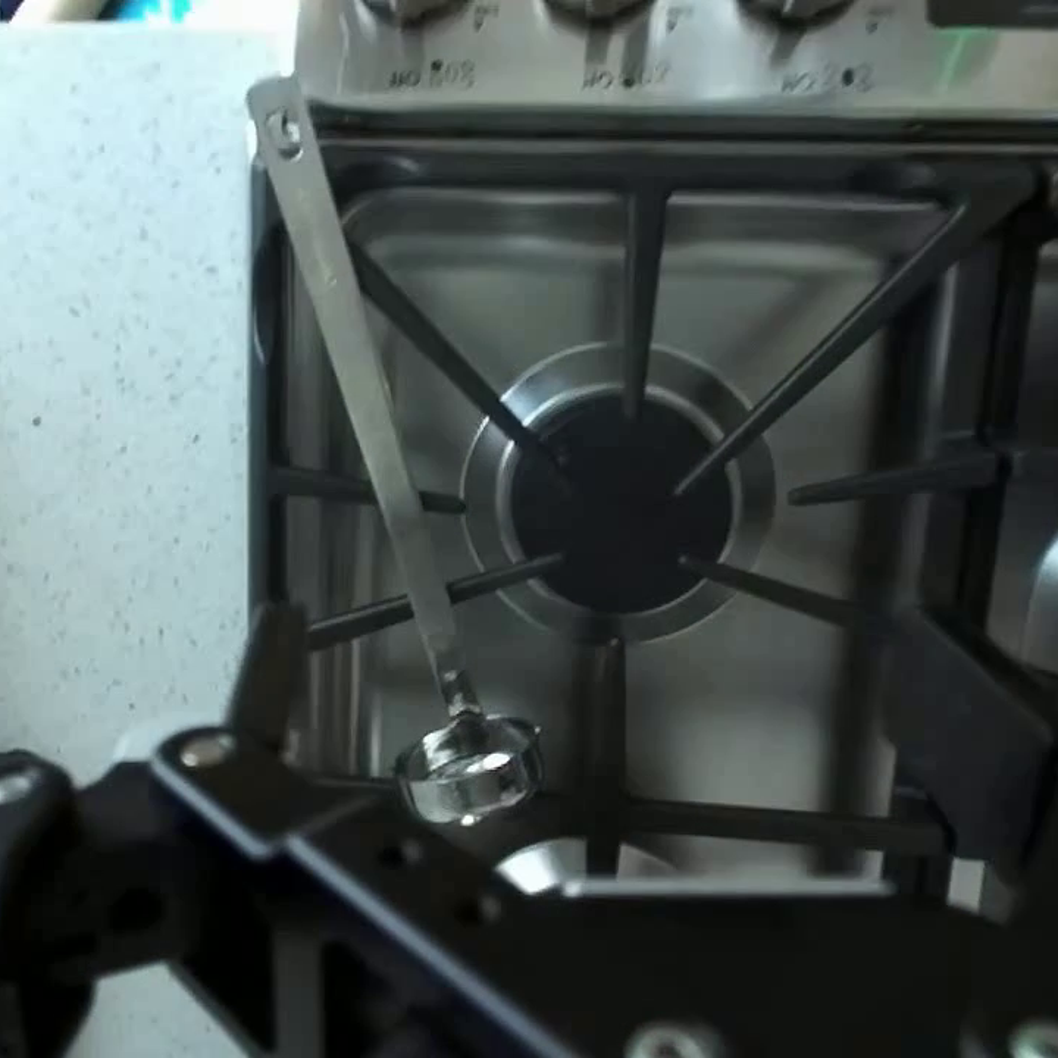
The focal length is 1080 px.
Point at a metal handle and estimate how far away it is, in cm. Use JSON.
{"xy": [275, 100], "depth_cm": 39.3}
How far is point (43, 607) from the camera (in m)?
0.50
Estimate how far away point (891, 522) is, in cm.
43.2
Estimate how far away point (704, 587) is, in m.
0.44
